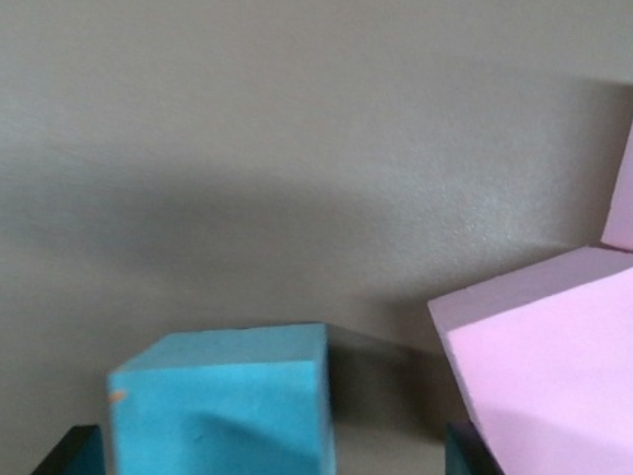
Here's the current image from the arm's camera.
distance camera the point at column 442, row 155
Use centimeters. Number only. 21.7
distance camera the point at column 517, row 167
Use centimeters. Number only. 21.4
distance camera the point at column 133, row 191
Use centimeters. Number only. 22.7
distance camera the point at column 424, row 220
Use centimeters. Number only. 21.8
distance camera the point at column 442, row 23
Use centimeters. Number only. 21.6
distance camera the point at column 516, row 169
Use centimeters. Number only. 21.4
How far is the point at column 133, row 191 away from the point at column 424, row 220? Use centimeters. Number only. 11.3
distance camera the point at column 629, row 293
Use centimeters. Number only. 15.3
